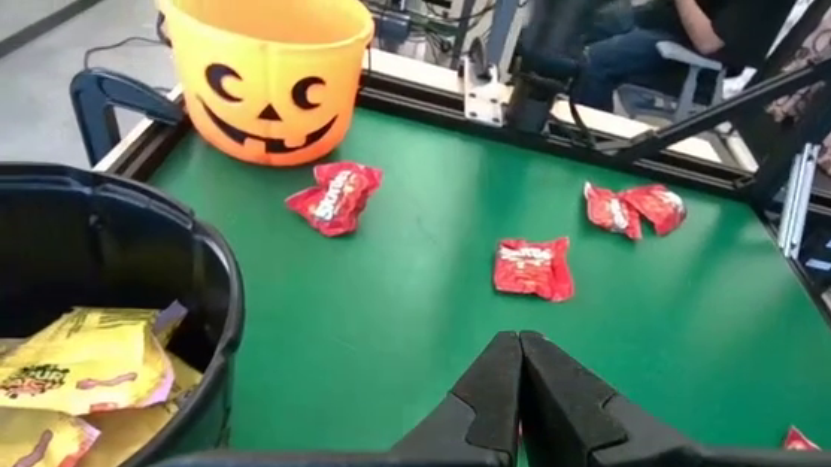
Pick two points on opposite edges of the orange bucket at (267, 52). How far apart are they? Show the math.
Physical size ≈ 14.5 cm
Opposite edges: (182, 82), (357, 82)
Size in pixels = 357 - 182 = 175 px
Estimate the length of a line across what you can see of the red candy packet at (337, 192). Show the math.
Physical size ≈ 7.2 cm
Opposite edges: (311, 225), (360, 165)
Size in pixels = sqrt((360 - 311)^2 + (225 - 165)^2) = 77 px
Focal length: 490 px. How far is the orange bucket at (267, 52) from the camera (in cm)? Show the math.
Depth = focal length * physical size / size in pixels = 490 * 14.5 / 175 = 40.6 cm
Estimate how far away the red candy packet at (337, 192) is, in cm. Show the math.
Depth = focal length * physical size / size in pixels = 490 * 7.2 / 77 = 45.8 cm
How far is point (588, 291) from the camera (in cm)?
47.5
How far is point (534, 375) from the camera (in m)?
0.085
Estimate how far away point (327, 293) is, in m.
0.388
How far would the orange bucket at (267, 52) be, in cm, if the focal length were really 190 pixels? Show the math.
Depth = focal length * physical size / size in pixels = 190 * 14.5 / 175 = 15.7 cm
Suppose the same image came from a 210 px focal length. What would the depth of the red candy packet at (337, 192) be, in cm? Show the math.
Depth = focal length * physical size / size in pixels = 210 * 7.2 / 77 = 19.6 cm
